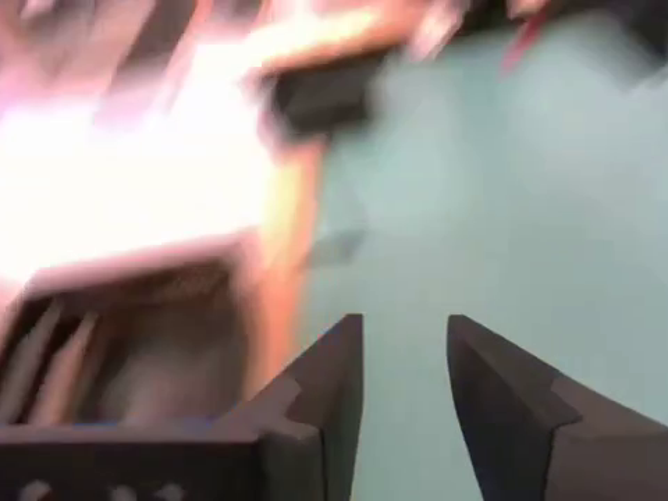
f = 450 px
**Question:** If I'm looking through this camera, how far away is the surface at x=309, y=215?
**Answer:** 33.4 centimetres

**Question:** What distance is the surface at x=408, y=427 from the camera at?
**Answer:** 36.9 centimetres

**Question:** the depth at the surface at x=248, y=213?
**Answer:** 28.2 centimetres

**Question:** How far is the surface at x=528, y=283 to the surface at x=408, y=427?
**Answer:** 16.8 centimetres

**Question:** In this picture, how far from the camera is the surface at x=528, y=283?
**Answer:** 40.1 centimetres

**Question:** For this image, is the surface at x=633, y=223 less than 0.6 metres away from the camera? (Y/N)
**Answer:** Y

